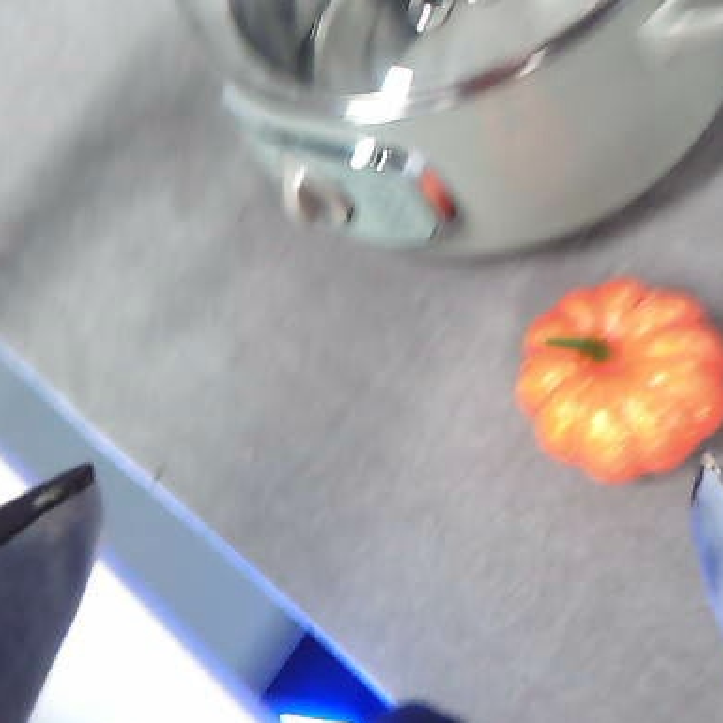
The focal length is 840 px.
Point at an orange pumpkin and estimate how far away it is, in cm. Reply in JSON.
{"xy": [624, 372], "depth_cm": 32.8}
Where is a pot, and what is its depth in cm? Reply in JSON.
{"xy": [442, 100], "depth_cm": 30.7}
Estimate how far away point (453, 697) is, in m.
0.354
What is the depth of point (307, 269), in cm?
47.1
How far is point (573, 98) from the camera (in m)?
0.316
